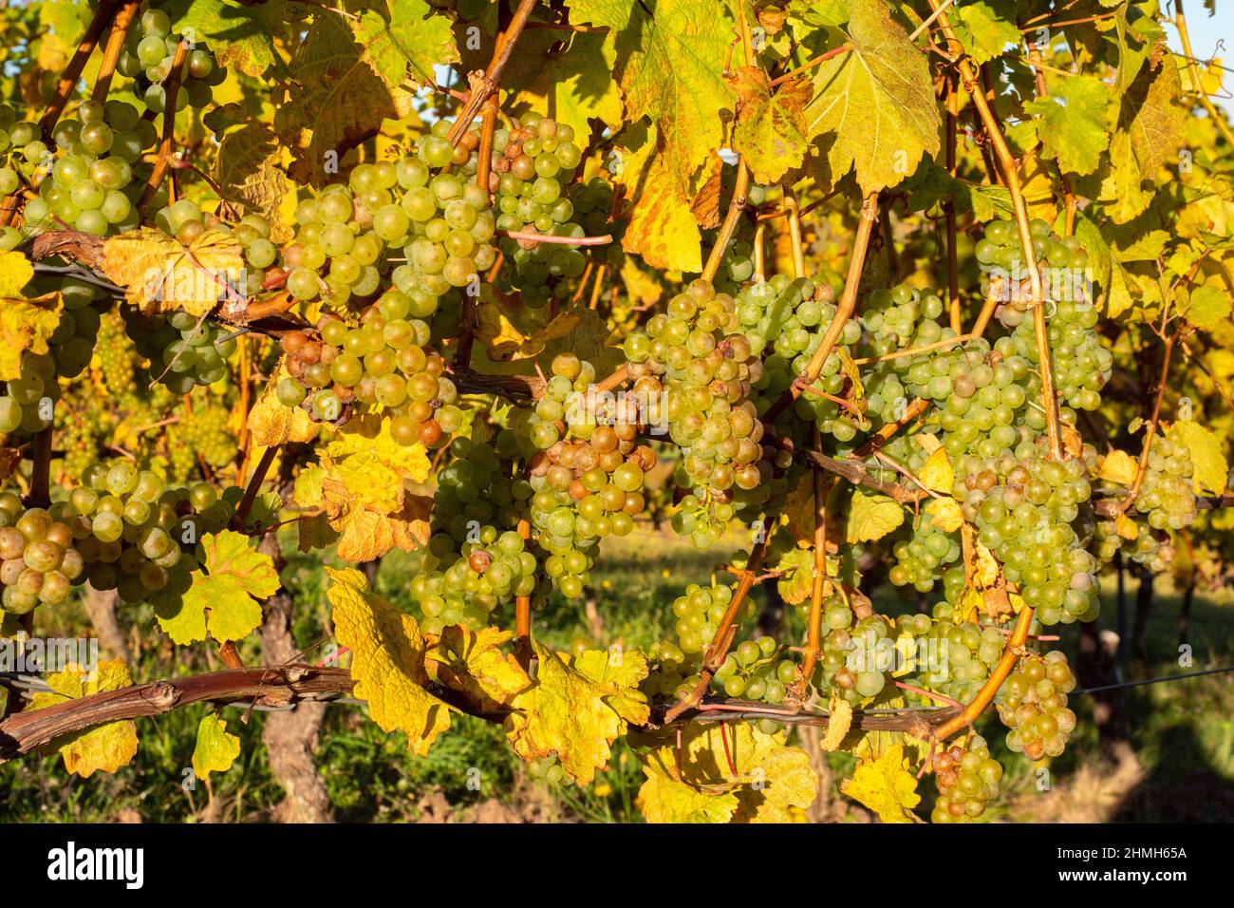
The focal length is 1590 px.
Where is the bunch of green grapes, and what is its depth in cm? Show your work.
Pixel: (706, 406)
Opposite edges: (686, 287), (720, 531)
Apparent size = sqrt((720 - 686)^2 + (531 - 287)^2) = 246 px
Actual size ≈ 12.1 cm
Depth = focal length * actual size / apparent size = 1590 * 12.1 / 246 = 78.2 cm
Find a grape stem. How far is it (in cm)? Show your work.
Pixel: (839, 311)
Opposite edges: (773, 422), (876, 194)
Apparent size = sqrt((876 - 773)^2 + (422 - 194)^2) = 250 px
Actual size ≈ 12.9 cm
Depth = focal length * actual size / apparent size = 1590 * 12.9 / 250 = 82.0 cm
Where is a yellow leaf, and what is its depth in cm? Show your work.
Pixel: (385, 661)
Opposite edges: (328, 567), (430, 745)
Apparent size = sqrt((430 - 328)^2 + (745 - 567)^2) = 205 px
Actual size ≈ 9.6 cm
Depth = focal length * actual size / apparent size = 1590 * 9.6 / 205 = 74.5 cm
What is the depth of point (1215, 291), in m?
1.06
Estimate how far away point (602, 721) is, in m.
0.79
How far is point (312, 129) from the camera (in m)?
0.81
